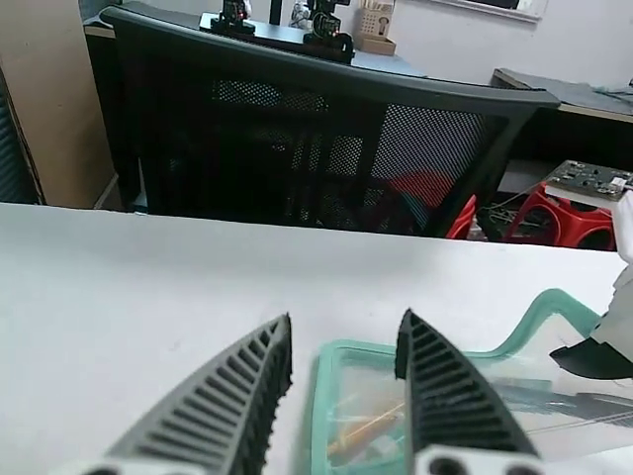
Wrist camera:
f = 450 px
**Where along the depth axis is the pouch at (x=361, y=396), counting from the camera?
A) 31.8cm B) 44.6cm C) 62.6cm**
A

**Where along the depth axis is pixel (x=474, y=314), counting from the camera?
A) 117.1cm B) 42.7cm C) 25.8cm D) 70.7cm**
B

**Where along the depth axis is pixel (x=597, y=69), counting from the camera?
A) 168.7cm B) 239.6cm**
B

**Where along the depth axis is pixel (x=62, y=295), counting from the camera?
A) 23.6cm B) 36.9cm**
B

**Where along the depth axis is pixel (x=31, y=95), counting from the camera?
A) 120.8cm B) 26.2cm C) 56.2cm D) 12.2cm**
A

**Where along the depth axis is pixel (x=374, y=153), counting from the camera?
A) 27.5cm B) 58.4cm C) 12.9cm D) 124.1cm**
B

